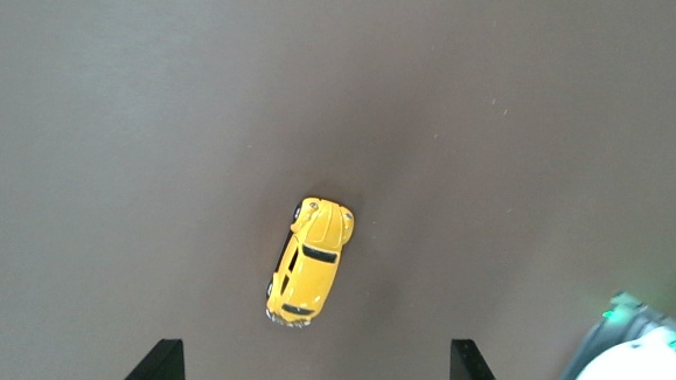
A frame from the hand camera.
gripper advance to level with the yellow beetle car at (321,230): 0.196 meters
